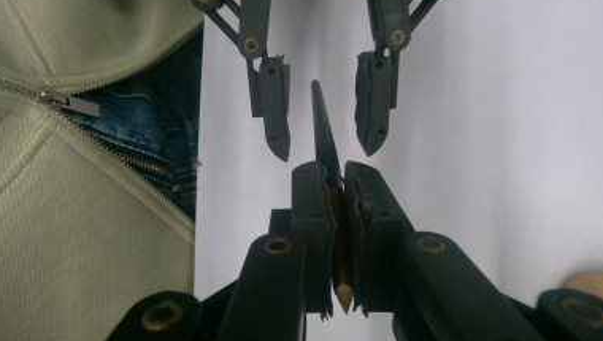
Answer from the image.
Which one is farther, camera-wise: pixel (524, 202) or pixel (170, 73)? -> pixel (170, 73)
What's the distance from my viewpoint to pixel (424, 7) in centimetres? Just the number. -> 12.9
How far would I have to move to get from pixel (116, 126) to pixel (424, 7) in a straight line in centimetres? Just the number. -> 18.9
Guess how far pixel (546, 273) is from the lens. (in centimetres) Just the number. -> 22.7
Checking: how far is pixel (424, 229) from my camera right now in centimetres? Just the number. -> 23.0
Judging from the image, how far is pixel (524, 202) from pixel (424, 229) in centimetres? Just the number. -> 6.8
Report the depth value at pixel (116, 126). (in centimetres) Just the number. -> 21.8
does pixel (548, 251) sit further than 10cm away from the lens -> yes
